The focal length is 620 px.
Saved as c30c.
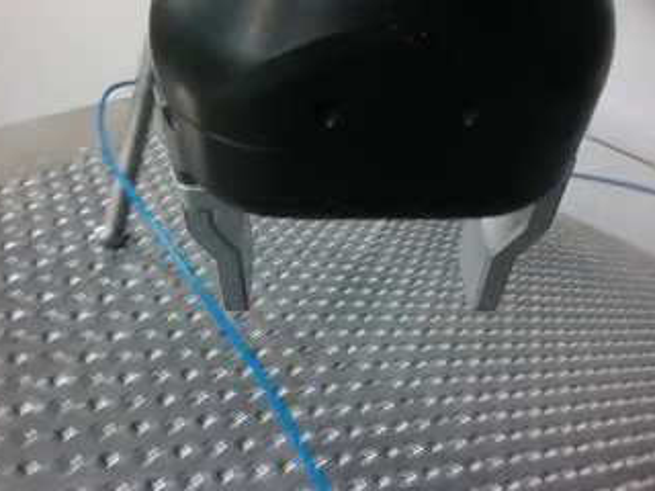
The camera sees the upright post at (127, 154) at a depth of 330mm.
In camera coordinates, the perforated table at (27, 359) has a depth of 259mm.
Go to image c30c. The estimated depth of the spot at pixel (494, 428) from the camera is 336mm.
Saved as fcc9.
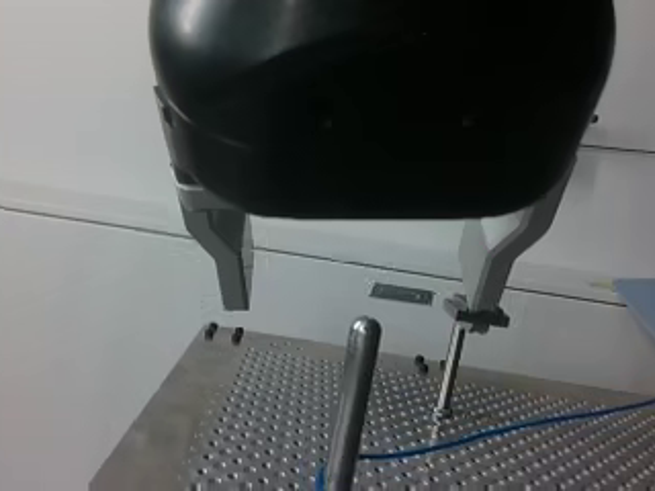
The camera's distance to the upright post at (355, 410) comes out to 230mm.
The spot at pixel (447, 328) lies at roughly 1199mm from the camera.
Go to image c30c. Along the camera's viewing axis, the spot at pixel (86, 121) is 484mm out.
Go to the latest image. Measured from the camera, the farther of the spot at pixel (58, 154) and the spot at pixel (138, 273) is the spot at pixel (58, 154).
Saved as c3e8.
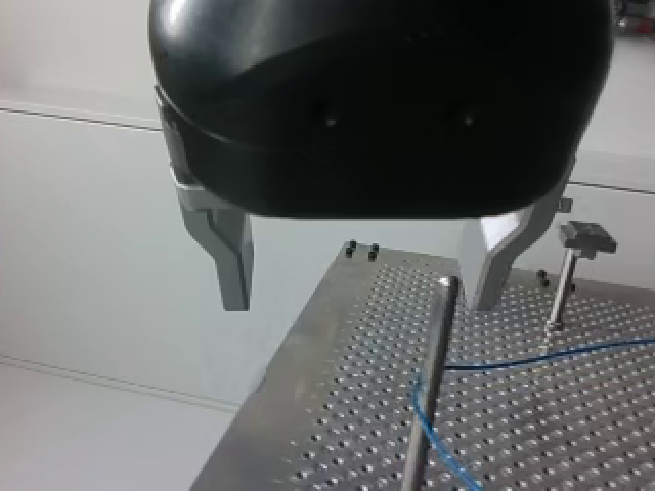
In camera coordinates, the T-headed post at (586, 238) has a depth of 574mm.
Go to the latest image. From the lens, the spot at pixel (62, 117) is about 1384mm away.
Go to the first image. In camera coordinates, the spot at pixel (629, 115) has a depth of 1315mm.
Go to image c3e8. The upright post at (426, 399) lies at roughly 345mm from the camera.
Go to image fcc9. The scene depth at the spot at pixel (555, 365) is 1193mm.
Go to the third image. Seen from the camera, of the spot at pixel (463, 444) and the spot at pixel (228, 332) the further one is the spot at pixel (228, 332).
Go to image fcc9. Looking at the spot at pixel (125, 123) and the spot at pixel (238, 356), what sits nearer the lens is the spot at pixel (238, 356).
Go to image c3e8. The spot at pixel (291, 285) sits 1400mm from the camera.
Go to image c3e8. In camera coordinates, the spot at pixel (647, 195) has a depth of 1165mm.
